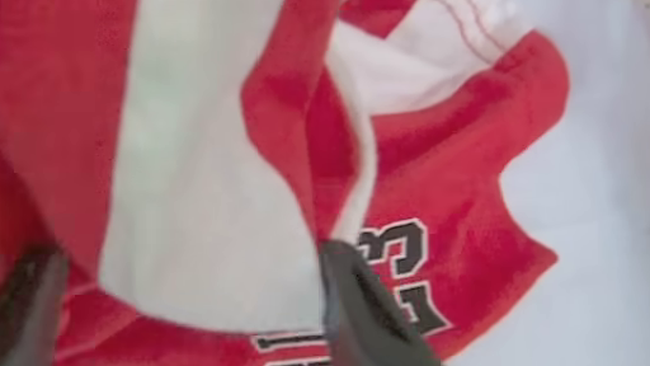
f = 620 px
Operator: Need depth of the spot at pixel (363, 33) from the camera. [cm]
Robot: 17.0 cm.
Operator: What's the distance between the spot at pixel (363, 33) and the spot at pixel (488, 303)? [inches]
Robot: 3.3 in.
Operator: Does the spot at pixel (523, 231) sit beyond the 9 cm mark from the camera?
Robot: Yes.
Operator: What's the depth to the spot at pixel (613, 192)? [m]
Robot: 0.200 m.
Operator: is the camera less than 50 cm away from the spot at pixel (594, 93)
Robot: Yes.
